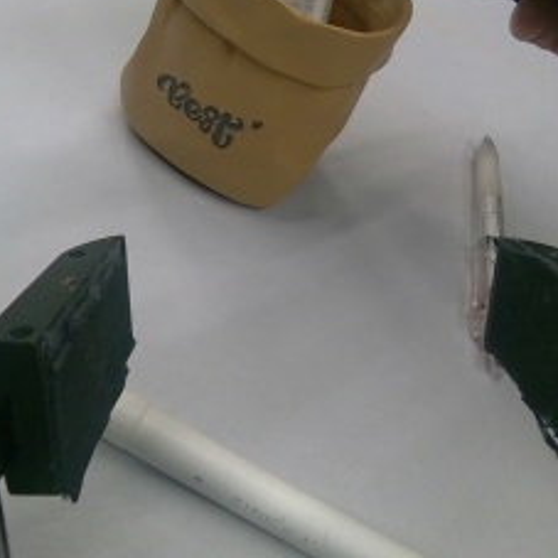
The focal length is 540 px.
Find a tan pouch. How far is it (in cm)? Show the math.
Pixel: (264, 84)
Edges: (158, 1), (353, 112)
Apparent size = sqrt((353 - 158)**2 + (112 - 1)**2) = 224 px
Real size ~ 7.2 cm
Depth = focal length * real size / apparent size = 540 * 7.2 / 224 = 17.4 cm
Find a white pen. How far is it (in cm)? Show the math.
Pixel: (251, 490)
Edges: (247, 519), (271, 476)
Apparent size = sqrt((271 - 247)**2 + (519 - 476)**2) = 49 px
Real size ~ 1.2 cm
Depth = focal length * real size / apparent size = 540 * 1.2 / 49 = 13.2 cm
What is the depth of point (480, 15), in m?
0.421
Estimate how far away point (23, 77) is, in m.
0.206
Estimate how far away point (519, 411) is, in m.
0.190
